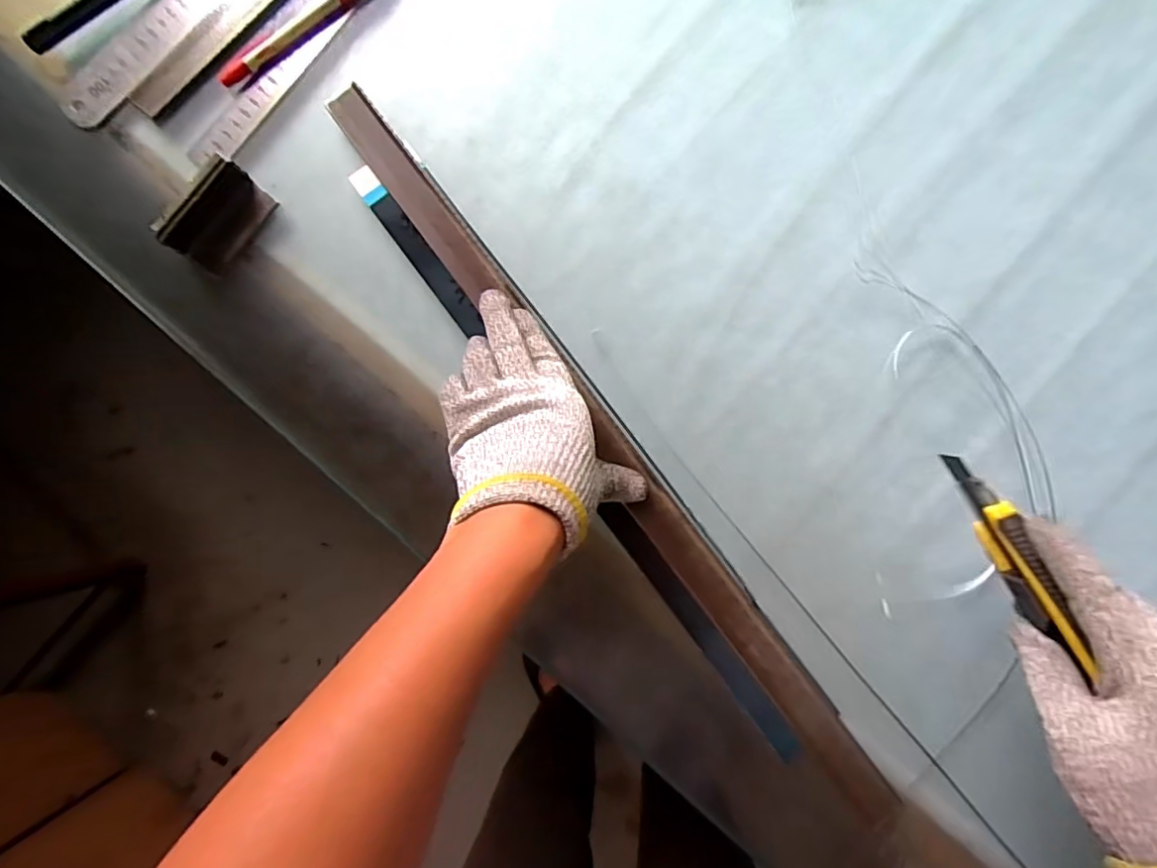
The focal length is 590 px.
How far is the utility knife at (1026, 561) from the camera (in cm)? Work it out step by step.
Edges: (971, 472), (1090, 690)
True span across the view ≈ 13.3 cm
Apparent span = √((1090 − 971)² + (690 − 472)²) = 248 px
Depth = focal length × true span ÷ apparent span = 590 × 13.3 ÷ 248 = 31.6 cm
